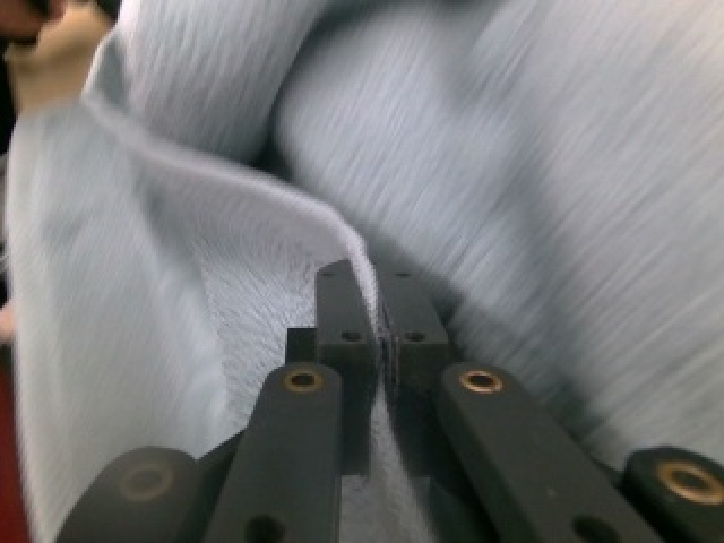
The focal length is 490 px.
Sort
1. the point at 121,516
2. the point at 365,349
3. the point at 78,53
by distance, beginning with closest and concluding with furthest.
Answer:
1. the point at 121,516
2. the point at 365,349
3. the point at 78,53

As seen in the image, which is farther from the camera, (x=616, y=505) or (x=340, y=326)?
(x=340, y=326)

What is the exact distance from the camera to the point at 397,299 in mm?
93

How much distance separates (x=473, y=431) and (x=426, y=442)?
0.76 inches

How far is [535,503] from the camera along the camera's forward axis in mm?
53

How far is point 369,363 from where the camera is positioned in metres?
0.081

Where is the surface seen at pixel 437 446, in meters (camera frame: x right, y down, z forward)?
(0.012, 0.027, 0.077)

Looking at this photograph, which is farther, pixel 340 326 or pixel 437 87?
pixel 437 87

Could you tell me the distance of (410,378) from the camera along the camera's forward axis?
3.18 inches

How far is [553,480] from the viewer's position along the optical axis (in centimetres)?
5.6

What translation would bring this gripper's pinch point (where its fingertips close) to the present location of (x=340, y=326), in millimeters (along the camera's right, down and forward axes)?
(-2, 3, -28)

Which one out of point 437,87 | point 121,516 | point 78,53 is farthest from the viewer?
point 78,53

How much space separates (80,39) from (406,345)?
1.210 feet

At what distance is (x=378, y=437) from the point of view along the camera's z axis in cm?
8.4

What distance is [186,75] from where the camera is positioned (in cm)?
15.0

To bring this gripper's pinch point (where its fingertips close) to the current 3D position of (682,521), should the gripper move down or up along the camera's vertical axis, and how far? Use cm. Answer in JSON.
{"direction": "down", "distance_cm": 2.0}

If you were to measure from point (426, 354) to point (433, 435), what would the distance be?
1.3 centimetres

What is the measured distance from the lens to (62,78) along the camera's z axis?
0.308 meters

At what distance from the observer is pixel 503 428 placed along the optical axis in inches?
2.49

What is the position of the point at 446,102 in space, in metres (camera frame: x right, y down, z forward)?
(0.021, -0.043, 0.128)

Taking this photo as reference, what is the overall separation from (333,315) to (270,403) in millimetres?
26

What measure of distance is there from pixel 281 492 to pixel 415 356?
0.035 meters

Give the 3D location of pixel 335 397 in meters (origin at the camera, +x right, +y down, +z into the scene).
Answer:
(-0.004, 0.017, 0.066)

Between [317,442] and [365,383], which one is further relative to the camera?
[365,383]

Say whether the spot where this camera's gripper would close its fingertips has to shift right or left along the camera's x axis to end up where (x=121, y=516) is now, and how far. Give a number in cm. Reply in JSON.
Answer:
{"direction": "left", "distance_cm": 2.3}

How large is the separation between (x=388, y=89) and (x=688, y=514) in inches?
4.73

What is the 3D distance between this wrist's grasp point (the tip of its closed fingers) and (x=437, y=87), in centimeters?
6.1
